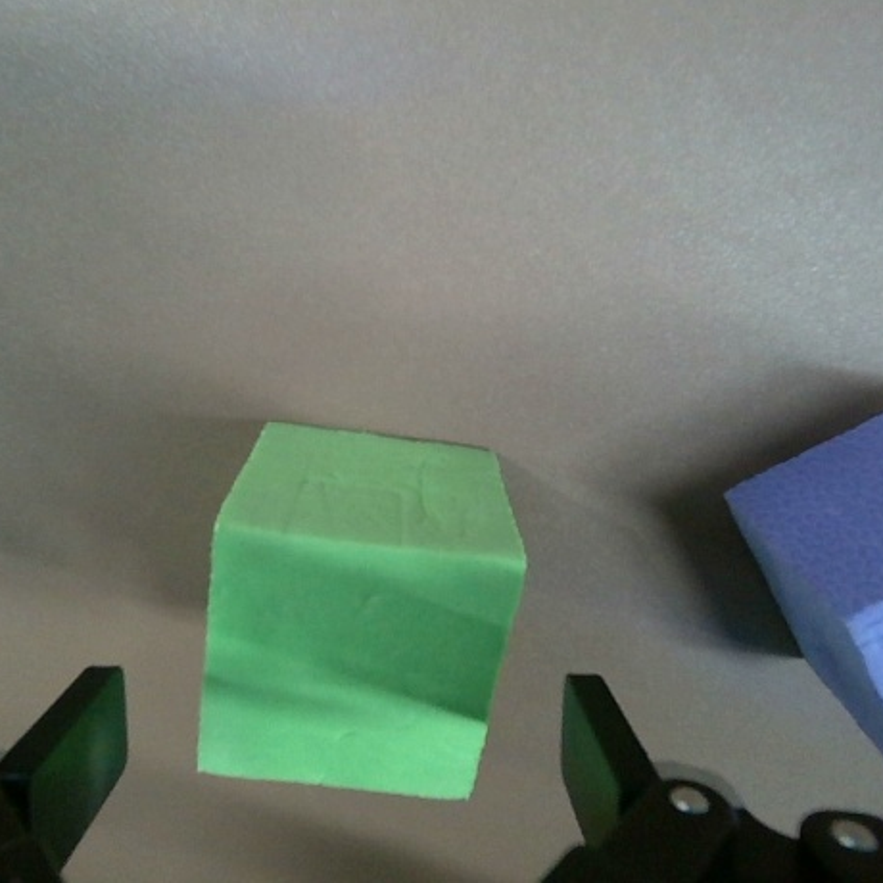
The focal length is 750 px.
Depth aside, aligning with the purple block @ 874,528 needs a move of 11.3 cm right and 4.2 cm up.
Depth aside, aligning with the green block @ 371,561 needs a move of 0.7 cm right and 3.9 cm up.
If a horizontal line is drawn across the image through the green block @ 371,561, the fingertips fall below it.
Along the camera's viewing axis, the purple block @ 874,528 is 15.7 cm out.
